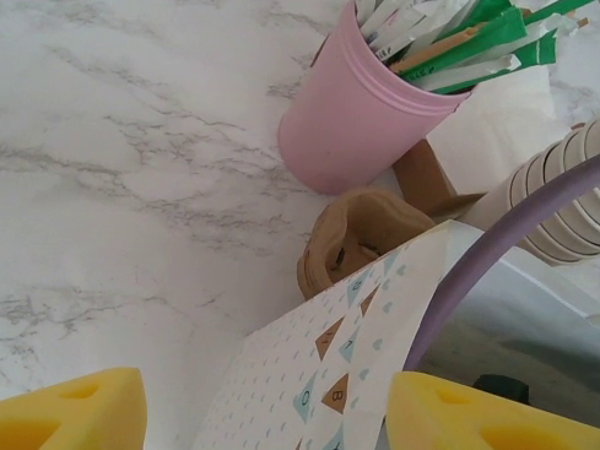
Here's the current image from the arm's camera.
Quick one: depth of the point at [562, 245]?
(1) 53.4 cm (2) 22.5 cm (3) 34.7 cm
3
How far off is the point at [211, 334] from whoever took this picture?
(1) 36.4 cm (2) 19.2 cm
1
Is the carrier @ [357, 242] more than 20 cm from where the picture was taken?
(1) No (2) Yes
2
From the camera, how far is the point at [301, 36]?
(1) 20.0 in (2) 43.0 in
1
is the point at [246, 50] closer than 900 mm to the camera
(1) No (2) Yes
2
